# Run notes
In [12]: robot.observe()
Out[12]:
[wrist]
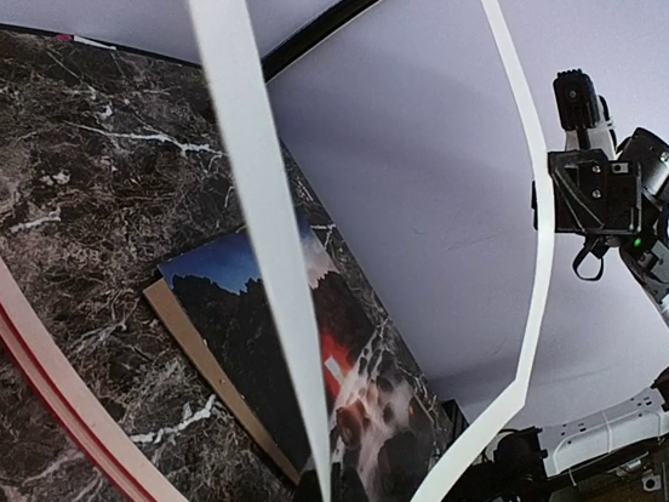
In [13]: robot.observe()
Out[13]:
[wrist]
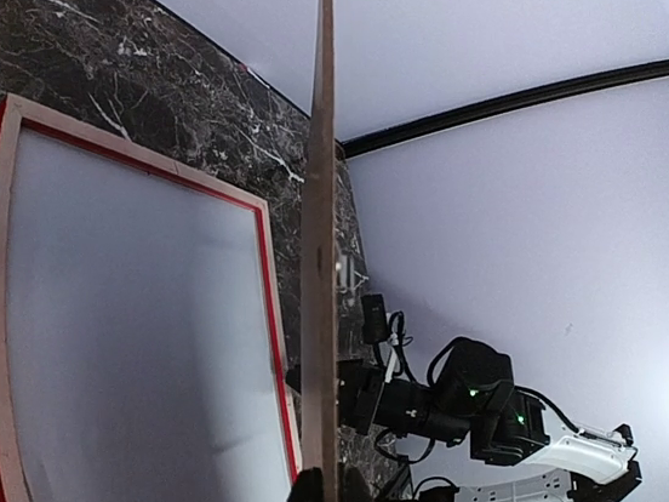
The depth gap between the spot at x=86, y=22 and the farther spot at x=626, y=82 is 44.2 centimetres.
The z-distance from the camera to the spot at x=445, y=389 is 37.7 centimetres.
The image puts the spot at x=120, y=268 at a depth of 30.3 centimetres.
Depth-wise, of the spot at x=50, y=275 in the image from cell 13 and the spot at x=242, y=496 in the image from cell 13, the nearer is the spot at x=50, y=275 in the image from cell 13.
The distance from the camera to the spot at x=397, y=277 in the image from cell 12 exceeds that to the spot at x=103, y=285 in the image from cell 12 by 48.0 centimetres.
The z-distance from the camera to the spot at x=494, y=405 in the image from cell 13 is 36.7 centimetres.
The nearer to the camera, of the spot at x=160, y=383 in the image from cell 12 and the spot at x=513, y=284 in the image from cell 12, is the spot at x=160, y=383 in the image from cell 12.
